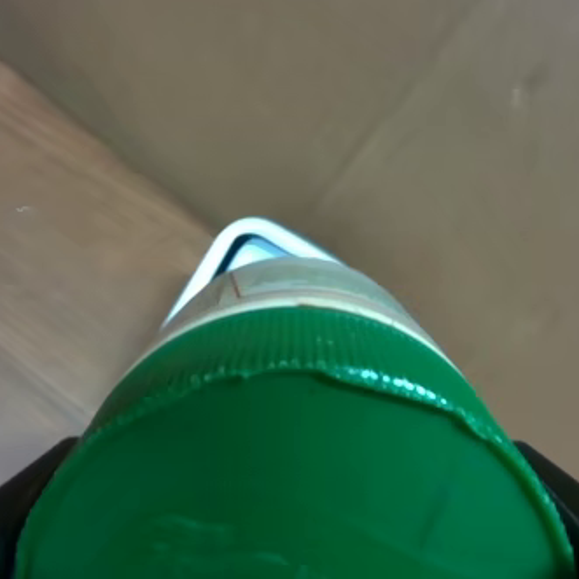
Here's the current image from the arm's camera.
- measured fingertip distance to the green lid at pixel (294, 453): 3.4cm
